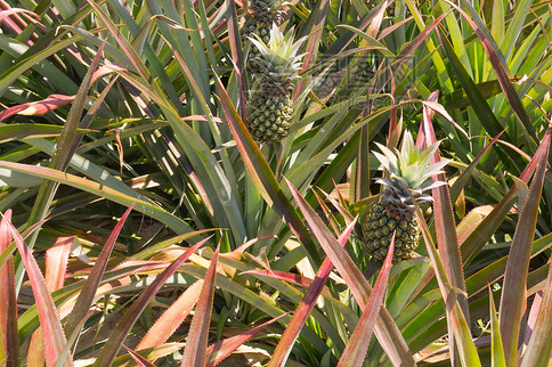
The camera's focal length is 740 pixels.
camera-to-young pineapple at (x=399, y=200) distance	1.38 m.
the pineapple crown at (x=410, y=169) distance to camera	1.36 m.
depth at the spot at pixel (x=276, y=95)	1.54 m.
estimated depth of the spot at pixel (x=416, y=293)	1.47 m.
